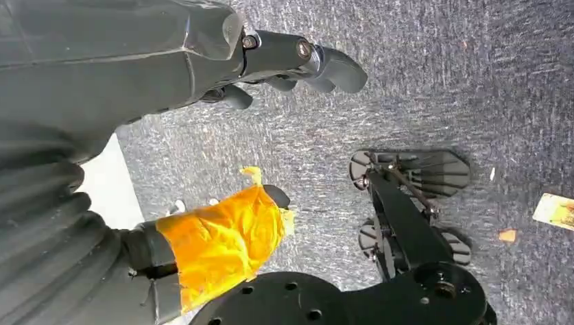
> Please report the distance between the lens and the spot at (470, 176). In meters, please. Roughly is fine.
0.56
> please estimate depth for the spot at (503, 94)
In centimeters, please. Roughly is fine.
49
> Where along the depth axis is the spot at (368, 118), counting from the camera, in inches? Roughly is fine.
25
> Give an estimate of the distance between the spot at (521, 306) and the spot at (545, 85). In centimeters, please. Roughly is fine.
44
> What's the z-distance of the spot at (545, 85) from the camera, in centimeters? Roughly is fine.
46
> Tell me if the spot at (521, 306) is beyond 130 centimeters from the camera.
no
